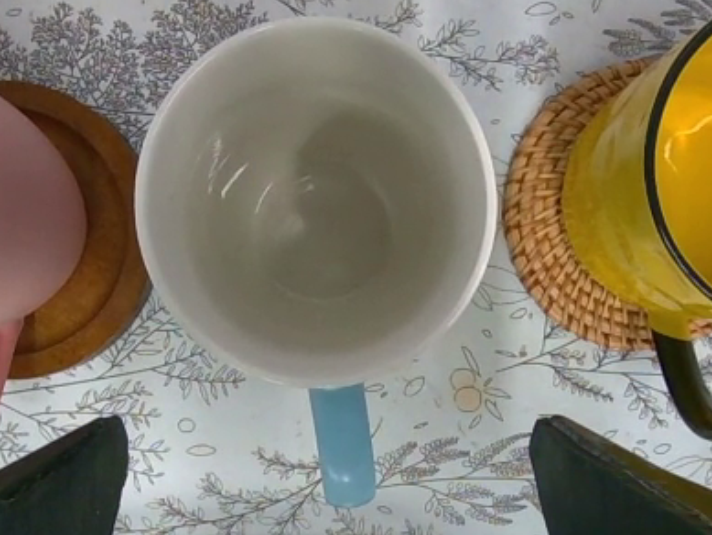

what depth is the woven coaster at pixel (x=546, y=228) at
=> Around 26.3 centimeters
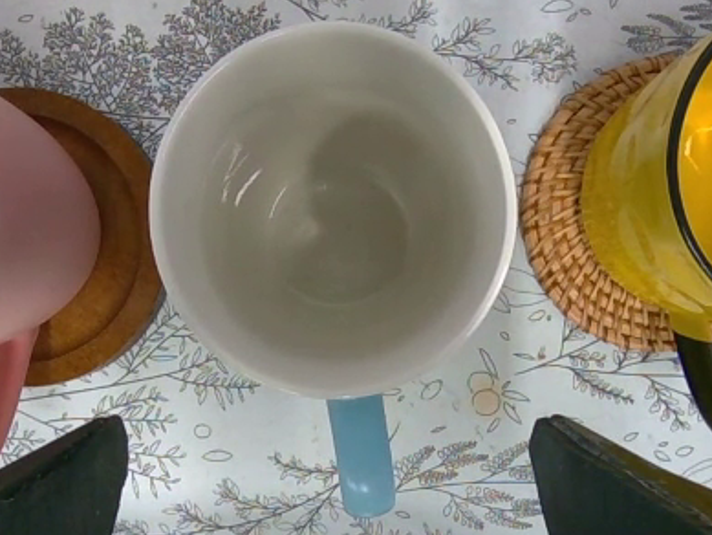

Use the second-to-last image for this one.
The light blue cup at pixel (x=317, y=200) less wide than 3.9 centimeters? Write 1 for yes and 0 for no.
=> 0
